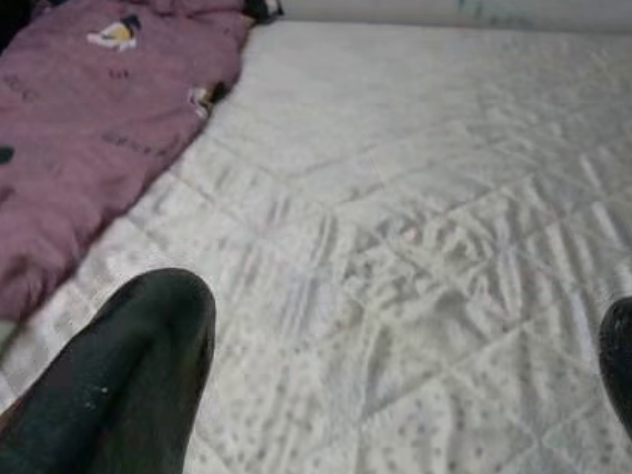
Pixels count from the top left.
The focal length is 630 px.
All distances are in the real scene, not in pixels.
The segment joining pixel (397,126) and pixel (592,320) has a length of 47.3 cm.
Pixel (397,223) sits 73.3 cm from the camera.
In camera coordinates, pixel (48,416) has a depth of 6.4 cm.
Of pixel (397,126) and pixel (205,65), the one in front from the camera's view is pixel (397,126).
